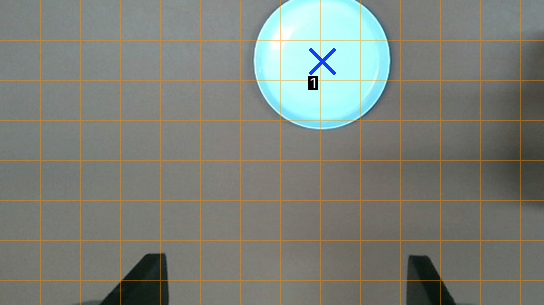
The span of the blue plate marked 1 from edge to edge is 0.187 metres.
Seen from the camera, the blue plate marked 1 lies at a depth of 0.567 metres.
